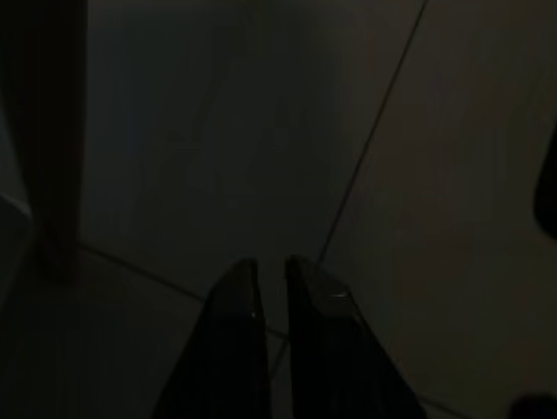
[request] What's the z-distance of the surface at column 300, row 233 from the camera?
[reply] Approximately 70.2 centimetres.
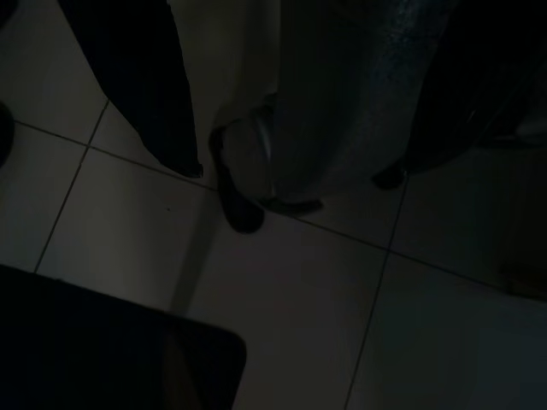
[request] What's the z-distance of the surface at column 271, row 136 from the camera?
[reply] Approximately 25.1 centimetres.
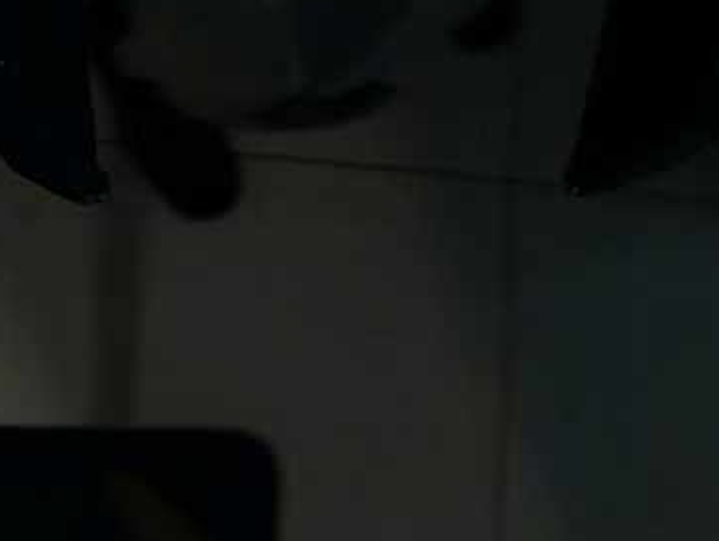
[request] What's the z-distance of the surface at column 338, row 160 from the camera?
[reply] Approximately 65.6 centimetres.
